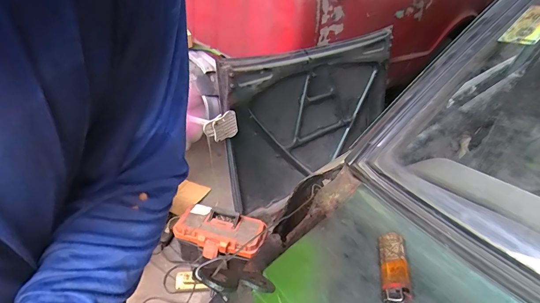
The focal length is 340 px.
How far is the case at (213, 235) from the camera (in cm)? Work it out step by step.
Edge pixels: (174, 224), (260, 246)
Real size ≈ 38.4 cm
Size in the image = √((260 − 174)² + (246 − 224)²) = 89 px
Distance from the camera = focal length × real size / size in the image = 340 × 38.4 / 89 = 146.7 cm
